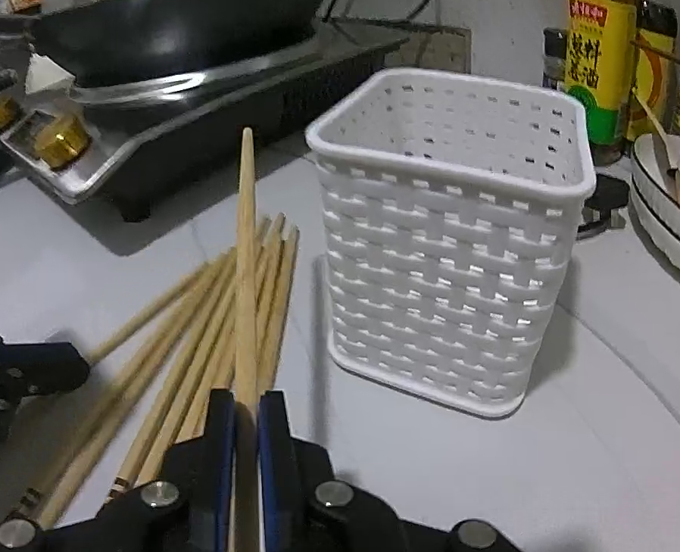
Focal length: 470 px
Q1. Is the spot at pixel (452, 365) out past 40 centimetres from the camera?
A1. No.

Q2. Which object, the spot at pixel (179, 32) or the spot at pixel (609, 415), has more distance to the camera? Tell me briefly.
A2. The spot at pixel (179, 32) is further.

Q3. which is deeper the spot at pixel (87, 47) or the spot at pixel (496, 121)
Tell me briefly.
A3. I'd go with the spot at pixel (87, 47).

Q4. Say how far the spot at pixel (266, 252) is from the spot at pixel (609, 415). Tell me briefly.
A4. It's about 22.4 centimetres.

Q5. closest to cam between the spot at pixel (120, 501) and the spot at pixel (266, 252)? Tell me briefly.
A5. It looks like the spot at pixel (120, 501) is nearer.

